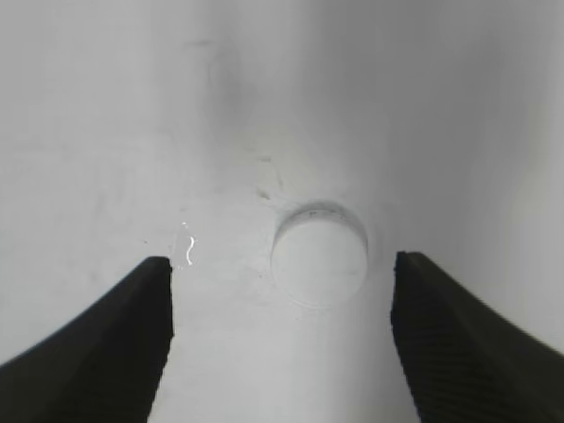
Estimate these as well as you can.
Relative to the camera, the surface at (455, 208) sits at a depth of 18.2 cm.
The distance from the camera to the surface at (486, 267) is 18.7 cm.
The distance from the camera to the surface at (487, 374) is 7.2 cm.
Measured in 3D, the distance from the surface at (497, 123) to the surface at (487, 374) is 12.4 cm.
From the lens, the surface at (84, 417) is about 7.3 cm away.
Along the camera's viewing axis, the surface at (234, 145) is 18.7 cm out.
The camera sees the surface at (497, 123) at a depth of 17.1 cm.
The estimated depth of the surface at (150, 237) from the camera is 20.5 cm.
